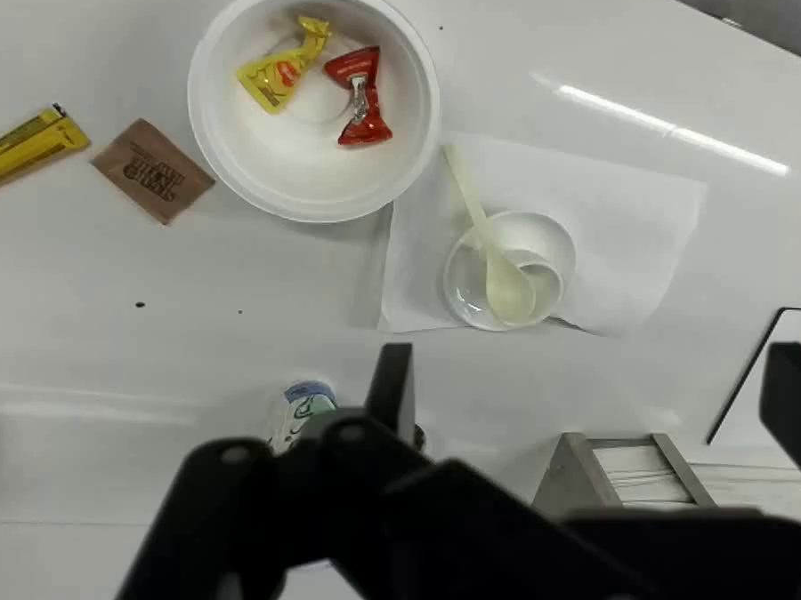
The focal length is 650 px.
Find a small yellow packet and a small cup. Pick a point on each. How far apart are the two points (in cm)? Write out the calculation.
Small yellow packet: at (284, 71), depth ≈ 42.4 cm
Small cup: at (552, 287), depth ≈ 53.0 cm
Gap across the image ≈ 23.5 cm
Depth gap = 53.0 - 42.4 = 10.6 cm
Distance = √(gap across the image² + depth gap²) = √(23.5² + 10.6²) = 25.8 cm
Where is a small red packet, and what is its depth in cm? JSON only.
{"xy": [362, 102], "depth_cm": 45.6}
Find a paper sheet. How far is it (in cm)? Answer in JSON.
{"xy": [634, 227], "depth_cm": 58.7}
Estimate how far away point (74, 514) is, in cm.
60.3
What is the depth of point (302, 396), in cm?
54.8
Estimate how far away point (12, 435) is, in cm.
54.0
